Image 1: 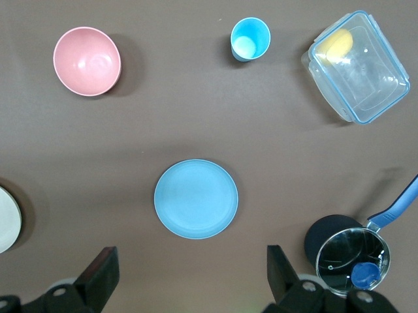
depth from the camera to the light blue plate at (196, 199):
62.3 centimetres
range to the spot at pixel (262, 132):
59.8 centimetres
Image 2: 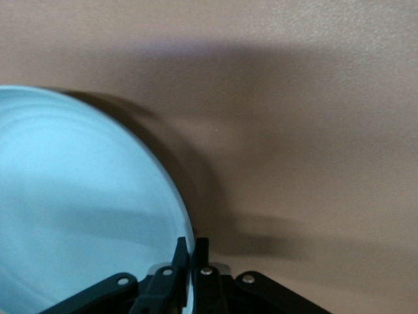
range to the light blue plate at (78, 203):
17.5 centimetres
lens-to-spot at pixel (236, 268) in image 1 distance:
66.0 centimetres
